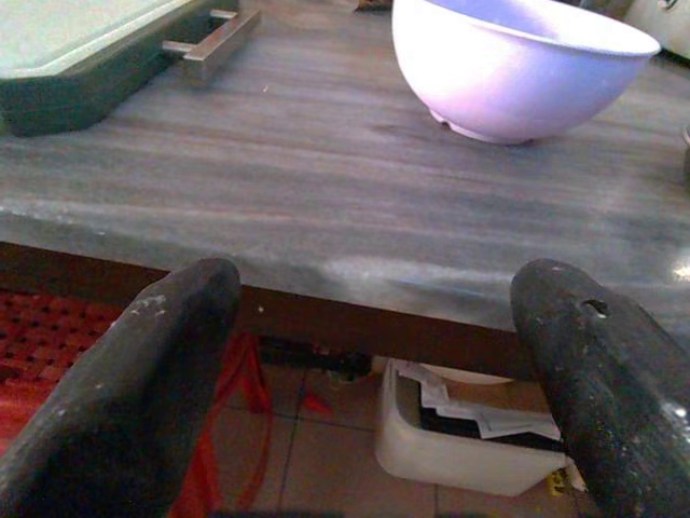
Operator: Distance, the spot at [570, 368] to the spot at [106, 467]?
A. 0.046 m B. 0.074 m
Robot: B. 0.074 m
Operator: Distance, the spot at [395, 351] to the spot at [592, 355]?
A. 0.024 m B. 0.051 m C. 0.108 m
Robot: C. 0.108 m
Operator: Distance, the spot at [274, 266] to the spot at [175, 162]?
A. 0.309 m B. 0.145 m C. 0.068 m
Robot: C. 0.068 m
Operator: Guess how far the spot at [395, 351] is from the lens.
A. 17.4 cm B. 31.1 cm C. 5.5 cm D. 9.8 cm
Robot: A. 17.4 cm
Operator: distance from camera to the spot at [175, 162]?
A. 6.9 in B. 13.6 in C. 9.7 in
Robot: A. 6.9 in
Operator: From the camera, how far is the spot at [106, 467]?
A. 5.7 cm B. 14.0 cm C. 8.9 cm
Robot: A. 5.7 cm
